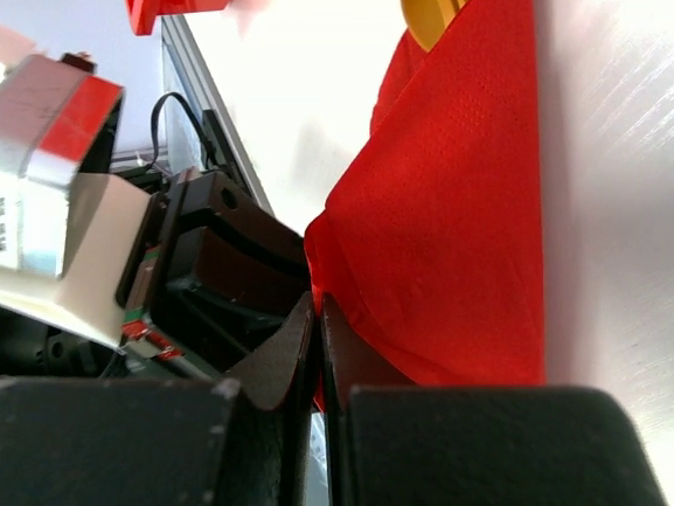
Relative to the camera, the spot at (248,334) sits at a depth of 15.6 centimetres.
The distance between the lens and the spot at (119,299) is 13.4 centimetres.
The spot at (411,41) appears at a camera distance of 18.5 centimetres.
The spot at (342,364) lies at roughly 8.6 centimetres from the camera.
The distance between the camera and the spot at (16,170) comes out to 9.4 centimetres.
Between the spot at (662,90) and the spot at (377,360), the one that lies farther from the camera is the spot at (662,90).
